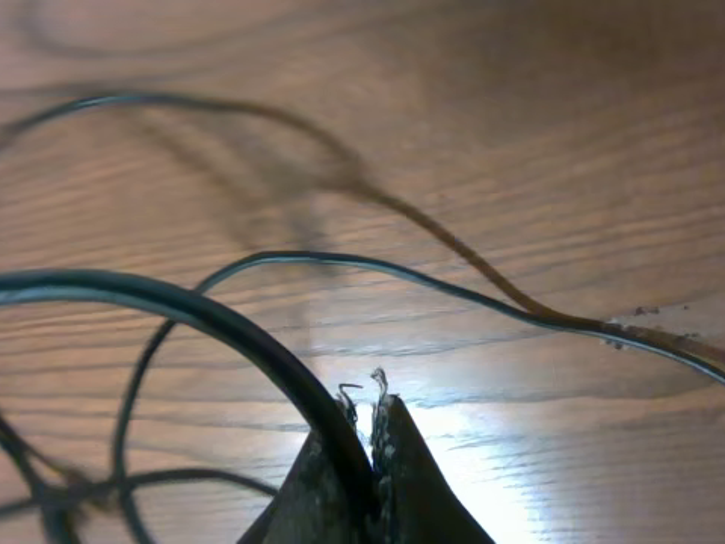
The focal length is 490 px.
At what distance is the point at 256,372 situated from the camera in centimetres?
25.0

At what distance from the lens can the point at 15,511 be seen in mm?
293

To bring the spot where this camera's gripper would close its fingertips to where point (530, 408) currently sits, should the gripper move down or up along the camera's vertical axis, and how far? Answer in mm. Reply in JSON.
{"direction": "down", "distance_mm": 28}

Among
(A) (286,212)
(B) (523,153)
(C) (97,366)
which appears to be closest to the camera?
(B) (523,153)

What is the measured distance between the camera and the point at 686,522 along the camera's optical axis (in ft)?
0.71

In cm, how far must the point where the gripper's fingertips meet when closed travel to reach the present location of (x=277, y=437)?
17.0

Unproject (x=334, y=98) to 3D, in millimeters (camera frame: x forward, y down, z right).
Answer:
(226, -80, -13)

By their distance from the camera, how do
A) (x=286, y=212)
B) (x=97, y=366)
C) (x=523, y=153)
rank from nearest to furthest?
1. (x=523, y=153)
2. (x=286, y=212)
3. (x=97, y=366)

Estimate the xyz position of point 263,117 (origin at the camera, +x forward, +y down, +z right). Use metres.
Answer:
(0.234, -0.074, -0.048)

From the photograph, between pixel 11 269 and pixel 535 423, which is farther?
pixel 11 269

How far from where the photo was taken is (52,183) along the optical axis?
26.1cm

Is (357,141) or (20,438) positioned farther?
(20,438)

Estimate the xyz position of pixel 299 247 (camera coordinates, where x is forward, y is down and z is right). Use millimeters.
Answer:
(238, -12, -30)

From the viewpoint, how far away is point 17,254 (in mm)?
271

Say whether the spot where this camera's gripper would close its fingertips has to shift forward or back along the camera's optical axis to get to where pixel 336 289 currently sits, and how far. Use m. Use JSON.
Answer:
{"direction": "forward", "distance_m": 0.142}

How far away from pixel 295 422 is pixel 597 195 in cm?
17.7

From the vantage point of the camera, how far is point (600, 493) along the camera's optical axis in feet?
0.73

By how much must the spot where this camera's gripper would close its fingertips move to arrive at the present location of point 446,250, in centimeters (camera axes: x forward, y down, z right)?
(12.9, -4.4, 4.0)

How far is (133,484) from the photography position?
27.3 cm

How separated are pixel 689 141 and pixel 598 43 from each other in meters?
0.06

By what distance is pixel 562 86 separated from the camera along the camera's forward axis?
0.21 m

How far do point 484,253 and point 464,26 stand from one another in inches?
3.89

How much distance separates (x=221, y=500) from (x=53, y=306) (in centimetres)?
14.2

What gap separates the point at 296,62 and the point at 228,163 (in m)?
0.06

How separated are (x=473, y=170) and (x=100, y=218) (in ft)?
0.64

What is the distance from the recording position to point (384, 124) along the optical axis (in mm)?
223

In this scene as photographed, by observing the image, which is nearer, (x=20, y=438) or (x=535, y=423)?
(x=535, y=423)
